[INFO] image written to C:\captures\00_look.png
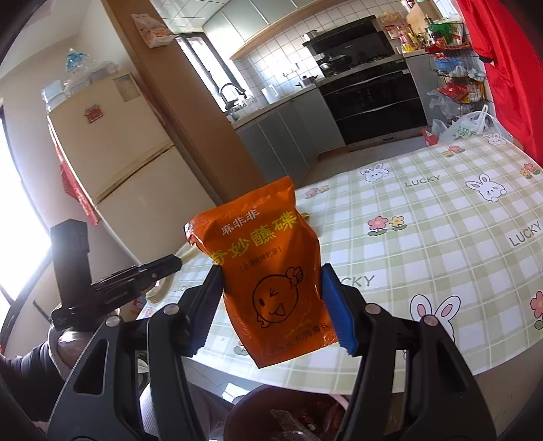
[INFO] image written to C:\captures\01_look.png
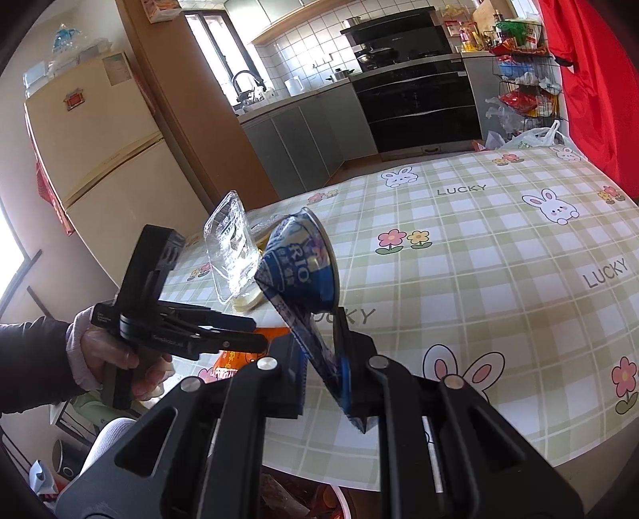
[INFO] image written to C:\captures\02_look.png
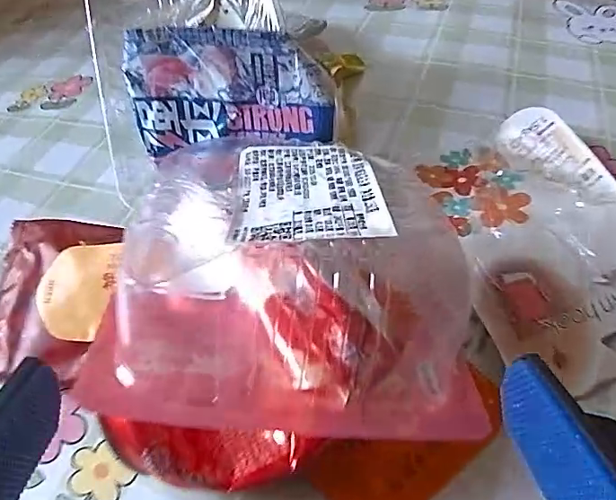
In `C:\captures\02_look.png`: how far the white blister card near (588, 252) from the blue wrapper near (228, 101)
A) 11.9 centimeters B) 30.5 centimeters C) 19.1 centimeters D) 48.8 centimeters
C) 19.1 centimeters

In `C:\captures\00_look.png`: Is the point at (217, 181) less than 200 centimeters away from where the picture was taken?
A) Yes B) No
A) Yes

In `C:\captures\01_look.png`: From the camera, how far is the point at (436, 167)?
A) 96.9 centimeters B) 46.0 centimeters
B) 46.0 centimeters

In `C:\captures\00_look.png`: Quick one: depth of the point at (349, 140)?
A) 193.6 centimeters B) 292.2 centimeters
A) 193.6 centimeters

